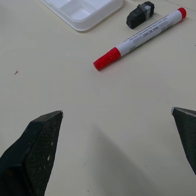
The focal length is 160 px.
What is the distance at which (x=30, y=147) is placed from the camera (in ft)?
0.200

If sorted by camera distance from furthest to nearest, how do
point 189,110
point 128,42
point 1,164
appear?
1. point 128,42
2. point 189,110
3. point 1,164

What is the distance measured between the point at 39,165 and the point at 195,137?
7.2cm

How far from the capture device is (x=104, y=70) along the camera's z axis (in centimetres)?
20.2

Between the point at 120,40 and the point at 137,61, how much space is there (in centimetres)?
4.0

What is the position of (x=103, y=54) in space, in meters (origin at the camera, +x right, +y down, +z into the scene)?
(0.008, -0.058, 0.212)

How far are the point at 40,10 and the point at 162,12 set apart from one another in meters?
0.218

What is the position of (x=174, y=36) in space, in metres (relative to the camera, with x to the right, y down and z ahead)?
(0.099, -0.080, 0.204)

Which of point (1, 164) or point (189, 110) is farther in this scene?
point (189, 110)

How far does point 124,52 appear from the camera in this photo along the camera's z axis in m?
0.193

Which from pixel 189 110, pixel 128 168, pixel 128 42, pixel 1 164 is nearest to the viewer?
pixel 1 164

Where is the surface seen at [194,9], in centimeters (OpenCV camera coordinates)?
(13.3, -12.3, 21.7)

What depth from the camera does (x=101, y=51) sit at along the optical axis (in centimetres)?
21.5

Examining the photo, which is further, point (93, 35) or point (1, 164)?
point (93, 35)

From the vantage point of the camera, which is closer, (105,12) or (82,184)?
(82,184)

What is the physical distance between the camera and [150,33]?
0.640ft

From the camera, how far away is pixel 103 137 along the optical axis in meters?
0.158

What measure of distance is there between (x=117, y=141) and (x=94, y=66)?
9.9cm

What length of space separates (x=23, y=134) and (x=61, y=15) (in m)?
0.241

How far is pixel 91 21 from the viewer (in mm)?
233

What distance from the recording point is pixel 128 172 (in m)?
0.138

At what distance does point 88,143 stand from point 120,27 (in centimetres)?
16.6

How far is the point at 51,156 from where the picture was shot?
81mm
